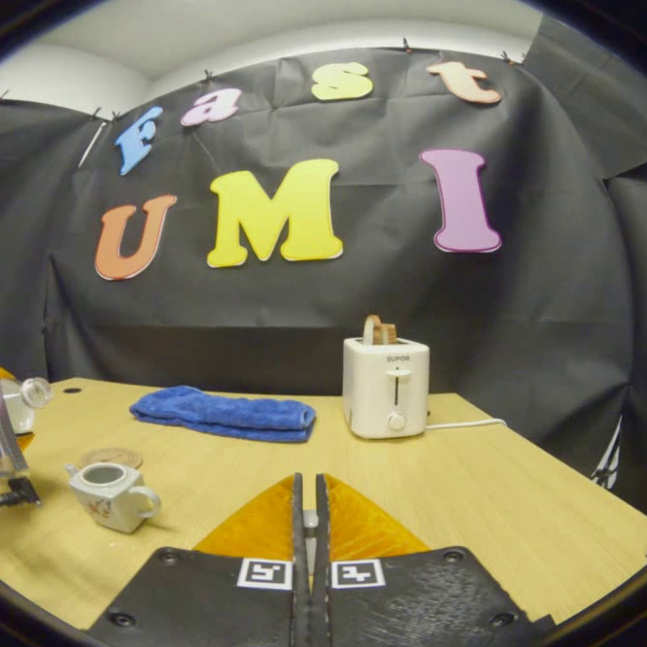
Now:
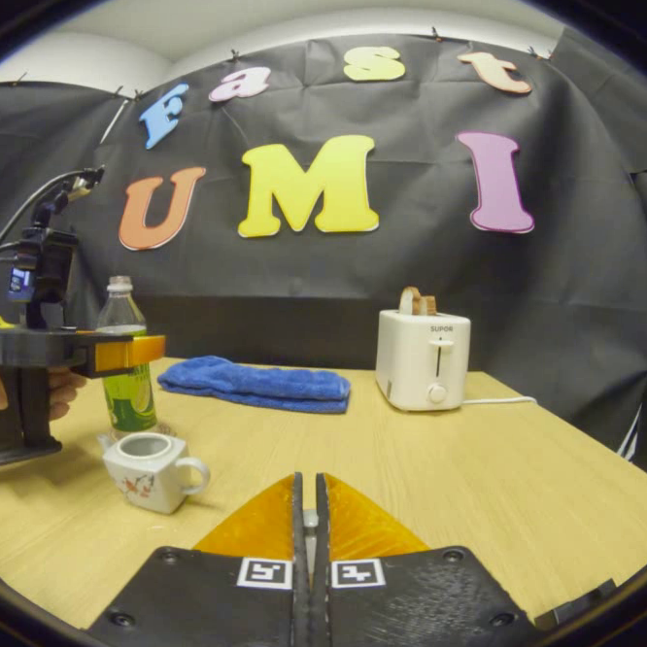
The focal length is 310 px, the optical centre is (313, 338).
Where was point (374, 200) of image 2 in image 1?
[338, 226]
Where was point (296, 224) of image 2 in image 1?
[262, 254]
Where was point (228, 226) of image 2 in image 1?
[198, 256]
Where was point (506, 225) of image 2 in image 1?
[472, 245]
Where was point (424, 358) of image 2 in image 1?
[382, 388]
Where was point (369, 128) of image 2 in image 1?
[335, 150]
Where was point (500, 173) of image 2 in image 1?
[465, 191]
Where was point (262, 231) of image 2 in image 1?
[230, 261]
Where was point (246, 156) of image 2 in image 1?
[214, 184]
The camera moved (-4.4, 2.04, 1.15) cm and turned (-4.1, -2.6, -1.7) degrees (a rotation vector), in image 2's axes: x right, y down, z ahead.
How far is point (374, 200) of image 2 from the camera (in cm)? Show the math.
In image 1: (338, 226)
Lens distortion: too large to triangulate
Estimated depth: about 65.2 cm
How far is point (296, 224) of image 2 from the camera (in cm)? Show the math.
In image 1: (262, 254)
Lens distortion: too large to triangulate
Estimated depth: about 71.3 cm
